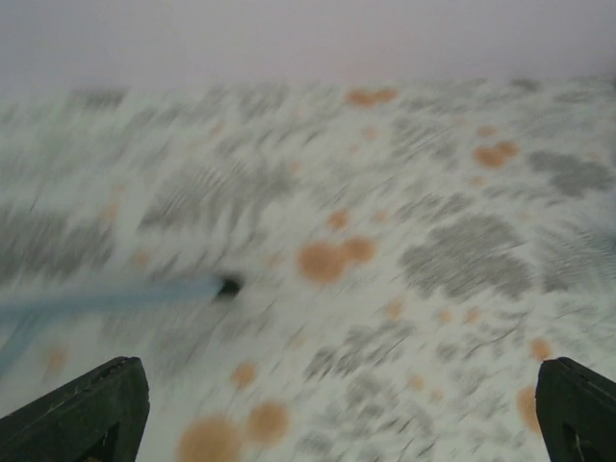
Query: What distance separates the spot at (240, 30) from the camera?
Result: Roughly 0.460 m.
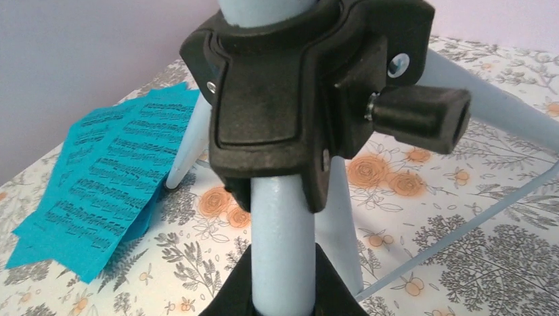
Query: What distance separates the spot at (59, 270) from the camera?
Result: Roughly 0.330 m.
